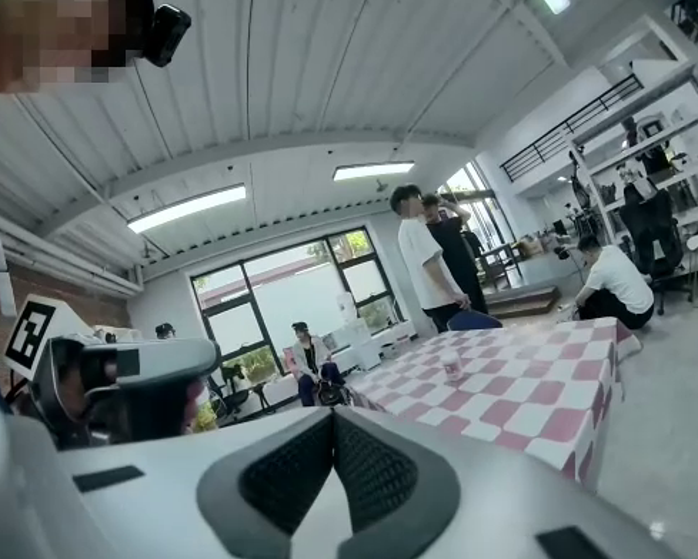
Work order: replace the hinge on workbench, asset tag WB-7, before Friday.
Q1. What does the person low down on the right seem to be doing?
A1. Crouching on the floor

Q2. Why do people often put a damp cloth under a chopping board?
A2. It stops the board from sliding around while they cut.

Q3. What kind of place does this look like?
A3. An indoor workshop or studio

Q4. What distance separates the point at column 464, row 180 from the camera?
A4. Roughly 5.84m.

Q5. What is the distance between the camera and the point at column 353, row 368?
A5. Roughly 3.52m.

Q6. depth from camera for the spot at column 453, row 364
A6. Roughly 0.57m.

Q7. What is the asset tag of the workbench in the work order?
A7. WB-7

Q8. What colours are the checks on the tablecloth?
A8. Pink and white

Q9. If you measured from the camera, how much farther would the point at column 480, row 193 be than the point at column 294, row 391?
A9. Roughly 2.55m.

